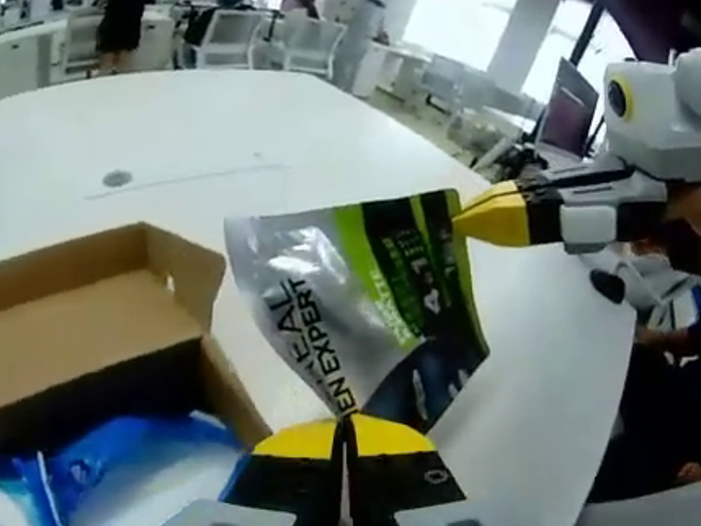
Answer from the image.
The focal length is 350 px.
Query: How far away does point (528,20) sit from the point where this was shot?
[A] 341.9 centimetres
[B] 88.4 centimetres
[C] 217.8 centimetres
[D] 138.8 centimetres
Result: [A] 341.9 centimetres
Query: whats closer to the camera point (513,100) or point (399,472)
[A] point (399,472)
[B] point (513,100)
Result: [A] point (399,472)
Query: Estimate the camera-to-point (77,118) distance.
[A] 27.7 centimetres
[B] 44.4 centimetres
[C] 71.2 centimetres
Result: [B] 44.4 centimetres
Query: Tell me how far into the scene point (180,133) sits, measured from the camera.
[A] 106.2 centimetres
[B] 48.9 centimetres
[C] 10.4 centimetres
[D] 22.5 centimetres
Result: [B] 48.9 centimetres
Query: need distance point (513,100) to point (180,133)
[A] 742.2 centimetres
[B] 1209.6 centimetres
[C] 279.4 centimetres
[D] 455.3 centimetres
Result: [D] 455.3 centimetres
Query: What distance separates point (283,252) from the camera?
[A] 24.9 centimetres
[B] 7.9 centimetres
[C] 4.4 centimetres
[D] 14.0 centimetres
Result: [D] 14.0 centimetres
